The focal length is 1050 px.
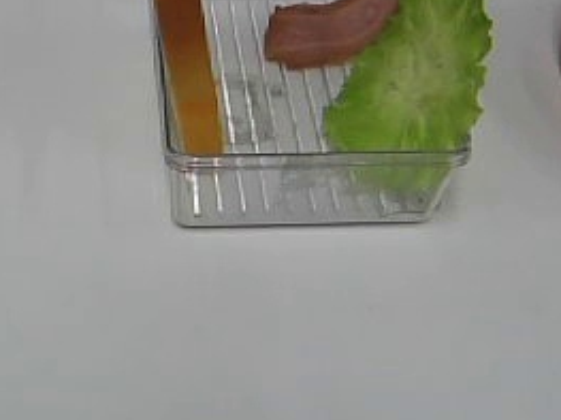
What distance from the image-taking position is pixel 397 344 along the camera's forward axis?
17.73 inches

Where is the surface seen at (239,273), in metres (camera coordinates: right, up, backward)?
(-0.018, -0.028, -0.466)

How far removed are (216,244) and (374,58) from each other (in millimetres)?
143

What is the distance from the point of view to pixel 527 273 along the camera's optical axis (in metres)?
0.488

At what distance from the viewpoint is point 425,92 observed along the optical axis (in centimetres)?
51.0

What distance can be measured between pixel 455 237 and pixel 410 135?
53 mm

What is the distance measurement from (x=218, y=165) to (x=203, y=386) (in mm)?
96

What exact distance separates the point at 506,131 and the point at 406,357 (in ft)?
0.522

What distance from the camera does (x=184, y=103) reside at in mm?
470

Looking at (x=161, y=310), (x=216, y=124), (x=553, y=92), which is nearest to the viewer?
(x=161, y=310)

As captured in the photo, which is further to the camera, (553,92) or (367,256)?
(553,92)

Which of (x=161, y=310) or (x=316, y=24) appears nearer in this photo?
(x=161, y=310)

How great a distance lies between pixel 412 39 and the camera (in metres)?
0.530

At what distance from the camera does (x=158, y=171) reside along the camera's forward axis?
502 millimetres

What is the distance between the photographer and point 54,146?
1.656 feet

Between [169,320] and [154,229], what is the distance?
0.053m

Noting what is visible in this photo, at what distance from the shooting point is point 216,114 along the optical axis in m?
0.477

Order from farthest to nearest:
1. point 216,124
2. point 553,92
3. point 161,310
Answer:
point 553,92, point 216,124, point 161,310

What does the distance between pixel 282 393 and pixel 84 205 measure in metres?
0.131

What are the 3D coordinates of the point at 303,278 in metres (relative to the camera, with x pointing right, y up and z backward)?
(0.010, -0.030, -0.469)

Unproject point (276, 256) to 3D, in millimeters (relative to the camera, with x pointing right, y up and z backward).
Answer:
(-2, -21, -475)

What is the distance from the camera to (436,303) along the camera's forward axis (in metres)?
0.469
